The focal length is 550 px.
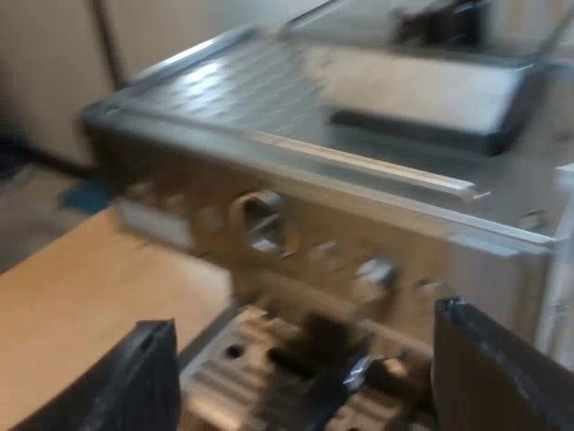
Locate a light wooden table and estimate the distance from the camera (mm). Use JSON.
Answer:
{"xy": [82, 297], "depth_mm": 707}

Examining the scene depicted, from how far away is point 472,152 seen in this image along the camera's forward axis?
0.938 ft

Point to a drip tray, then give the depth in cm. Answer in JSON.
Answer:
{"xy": [242, 368], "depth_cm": 52.3}

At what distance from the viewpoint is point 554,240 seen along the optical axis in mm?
229

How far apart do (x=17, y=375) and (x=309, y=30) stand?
20.29 inches

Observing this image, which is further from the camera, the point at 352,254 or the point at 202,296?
the point at 202,296

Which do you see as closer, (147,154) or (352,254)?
(352,254)

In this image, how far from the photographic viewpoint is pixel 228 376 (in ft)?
1.69

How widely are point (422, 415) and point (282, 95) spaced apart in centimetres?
29.3

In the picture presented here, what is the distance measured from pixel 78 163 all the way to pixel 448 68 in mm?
2278

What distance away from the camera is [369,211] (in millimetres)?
265

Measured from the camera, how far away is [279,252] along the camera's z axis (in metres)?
0.33

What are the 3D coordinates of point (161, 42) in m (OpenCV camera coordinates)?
(-0.372, -0.511, 1.541)

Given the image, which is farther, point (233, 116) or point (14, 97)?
point (14, 97)

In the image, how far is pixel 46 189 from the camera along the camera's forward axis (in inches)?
94.34

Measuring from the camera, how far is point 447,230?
24.7cm

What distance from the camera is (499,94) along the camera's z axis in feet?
0.84

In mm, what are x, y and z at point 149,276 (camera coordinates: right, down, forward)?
(-194, 67, 732)

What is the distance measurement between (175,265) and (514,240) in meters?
0.57

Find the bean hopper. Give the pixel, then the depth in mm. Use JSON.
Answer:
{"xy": [422, 85], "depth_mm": 275}
